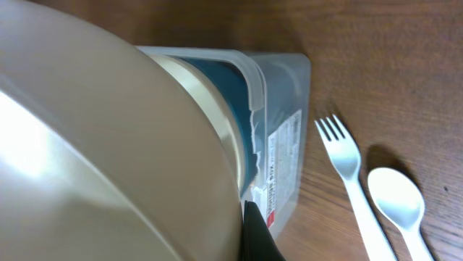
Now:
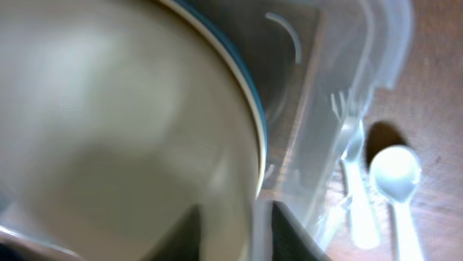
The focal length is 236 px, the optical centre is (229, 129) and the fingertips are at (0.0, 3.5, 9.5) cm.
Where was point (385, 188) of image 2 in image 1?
[390, 213]
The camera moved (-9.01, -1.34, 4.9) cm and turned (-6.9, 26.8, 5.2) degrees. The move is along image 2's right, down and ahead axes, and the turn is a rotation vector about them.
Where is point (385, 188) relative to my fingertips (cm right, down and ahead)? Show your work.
Same point in image 1: (390, 213)
Lens distortion: small
With the camera's turn undone = (390, 213) rotated by (6.9, -26.8, -5.2) degrees = (262, 163)
Shift in x = 262 - 385 = -123 px
Pixels from centre = 262 - 229 = 33 px
Depth = (focal length · move right - pixels from centre · move ahead) / shift = (236 · (-9.01) - 33 · 4.9) / (-123) = (-2126.36 - 161.7) / (-123) = -2288.06 / (-123) = 18.6 cm
Right of the camera ≈ 12.5 cm
Down from the camera ≈ 4.7 cm
Offset = (right, down, depth) - fingertips = (12.5, 4.7, 18.6) - (0.0, 3.5, 9.5) = (12.5, 1.2, 9.1) cm
Between the fingers? no
